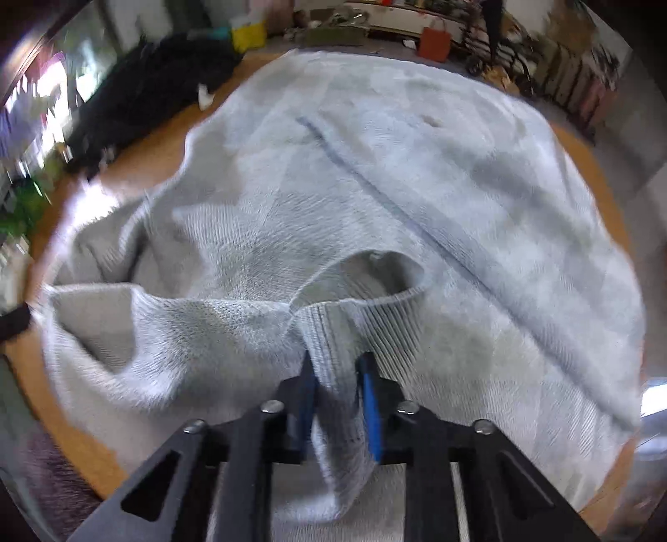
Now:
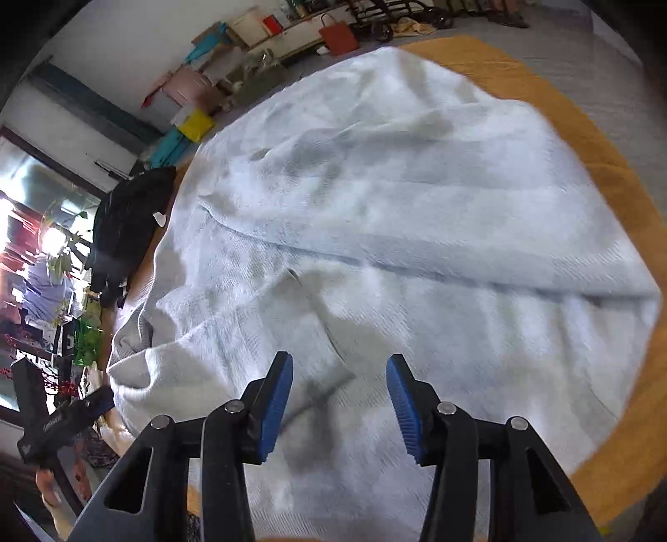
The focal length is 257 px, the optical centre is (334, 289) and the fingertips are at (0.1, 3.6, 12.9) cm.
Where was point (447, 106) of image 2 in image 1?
[584, 219]
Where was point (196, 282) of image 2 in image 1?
[266, 216]
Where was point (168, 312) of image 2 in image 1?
[196, 237]
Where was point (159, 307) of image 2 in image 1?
[179, 221]
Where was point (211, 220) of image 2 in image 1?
[315, 144]
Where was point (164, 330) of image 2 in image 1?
[173, 261]
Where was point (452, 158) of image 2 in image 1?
[588, 277]
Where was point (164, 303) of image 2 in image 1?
[192, 219]
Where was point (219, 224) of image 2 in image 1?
[335, 158]
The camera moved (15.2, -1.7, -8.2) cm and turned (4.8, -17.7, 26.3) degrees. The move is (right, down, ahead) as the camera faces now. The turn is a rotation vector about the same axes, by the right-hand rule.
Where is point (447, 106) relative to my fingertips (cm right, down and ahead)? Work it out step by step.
Match in image 1: (584, 219)
Lens distortion: too large to triangulate
Depth ≈ 17.7 cm
Right of the camera ≈ 10.6 cm
Down from the camera ≈ -17.1 cm
Offset = (right, down, depth) − fingertips = (10.6, -17.1, 17.7) − (0.1, 3.6, 12.9) = (10.5, -20.7, 4.8) cm
Between the fingers? no
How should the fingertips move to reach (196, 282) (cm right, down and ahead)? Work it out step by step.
Match in image 1: (266, 216)
Lens distortion: too large to triangulate
Depth ≈ 26.3 cm
Right of the camera ≈ -15.8 cm
Down from the camera ≈ -0.8 cm
Offset = (right, down, depth) − fingertips = (-15.8, -0.8, 26.3) − (0.1, 3.6, 12.9) = (-15.9, -4.4, 13.4) cm
Between the fingers? no
